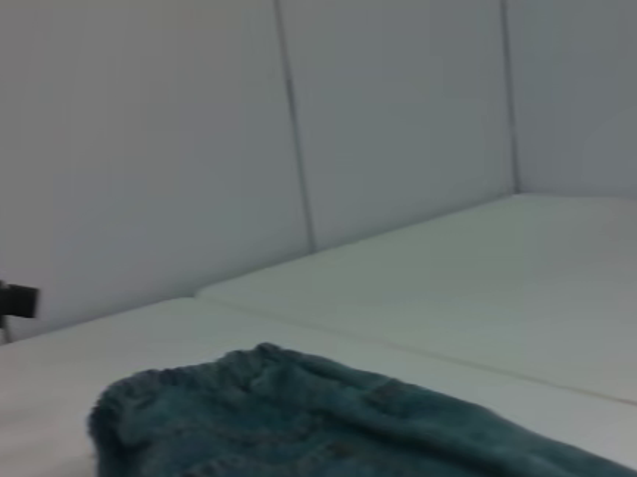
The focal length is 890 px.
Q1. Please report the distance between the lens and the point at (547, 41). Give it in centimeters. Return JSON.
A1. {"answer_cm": 112.7}

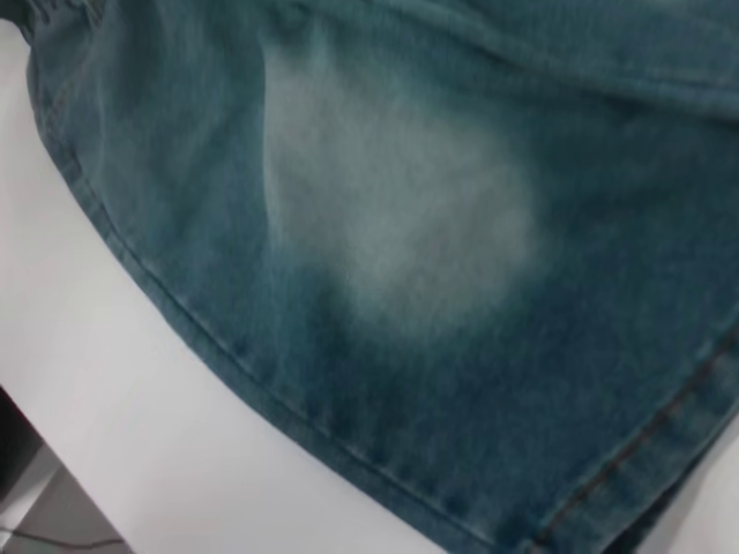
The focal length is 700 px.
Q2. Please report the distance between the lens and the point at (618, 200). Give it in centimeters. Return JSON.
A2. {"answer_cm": 25.0}

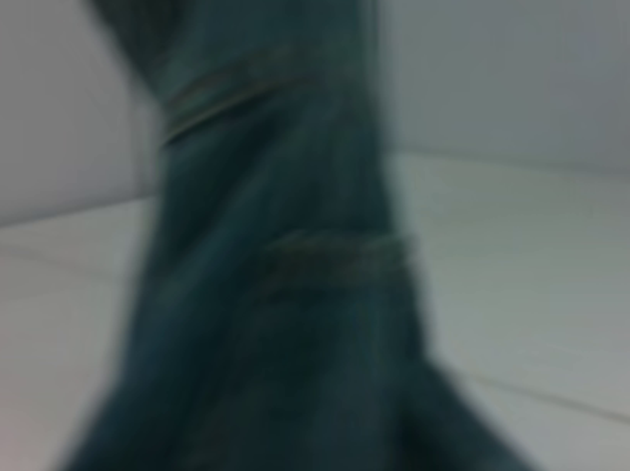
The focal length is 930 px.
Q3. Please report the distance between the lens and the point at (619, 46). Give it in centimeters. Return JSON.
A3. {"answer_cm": 90.1}

